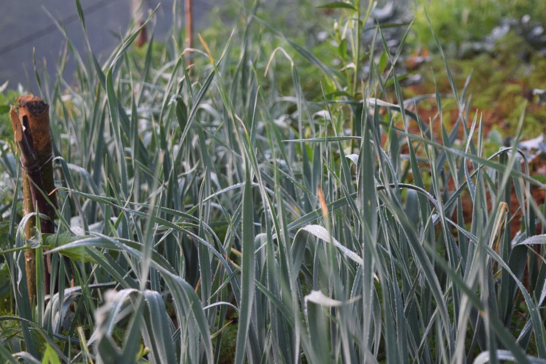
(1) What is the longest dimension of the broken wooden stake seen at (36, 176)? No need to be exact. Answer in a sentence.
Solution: It's 0.3 meters long.
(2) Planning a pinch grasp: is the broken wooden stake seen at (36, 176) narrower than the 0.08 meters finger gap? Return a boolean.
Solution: True
